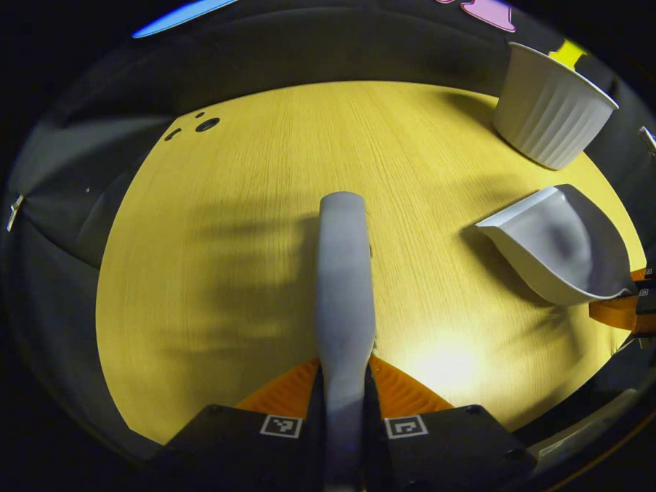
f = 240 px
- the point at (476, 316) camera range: 0.172 m
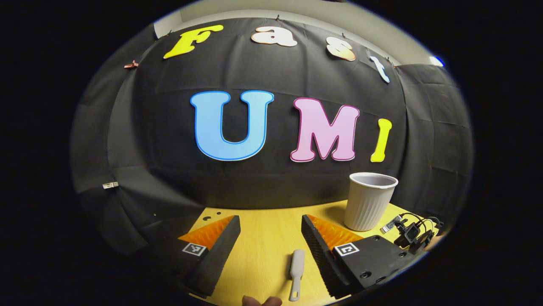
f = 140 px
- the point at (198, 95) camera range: 0.440 m
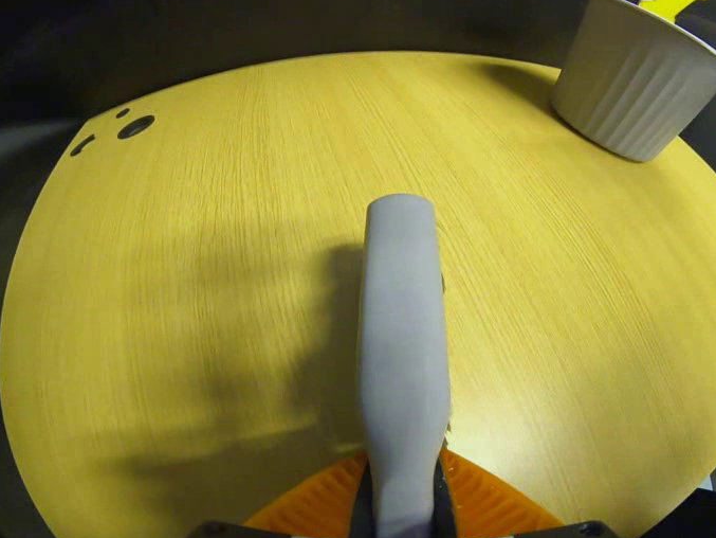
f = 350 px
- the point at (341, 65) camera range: 0.396 m
